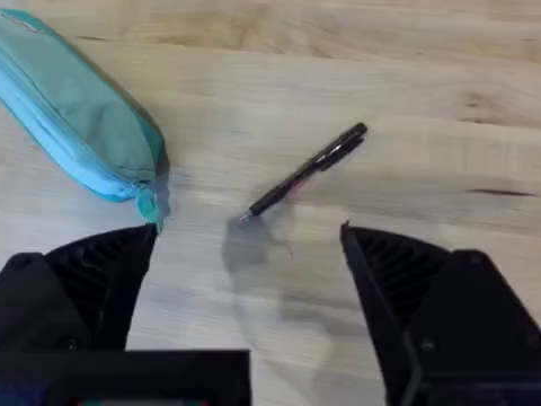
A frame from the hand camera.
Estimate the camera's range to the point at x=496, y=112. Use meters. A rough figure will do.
0.37m

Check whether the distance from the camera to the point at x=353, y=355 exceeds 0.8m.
no

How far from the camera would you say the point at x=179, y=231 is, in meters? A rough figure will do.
0.39m

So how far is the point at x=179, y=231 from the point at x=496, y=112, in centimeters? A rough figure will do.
30cm

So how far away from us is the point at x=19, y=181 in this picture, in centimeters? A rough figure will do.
40cm

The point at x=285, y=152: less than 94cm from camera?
yes

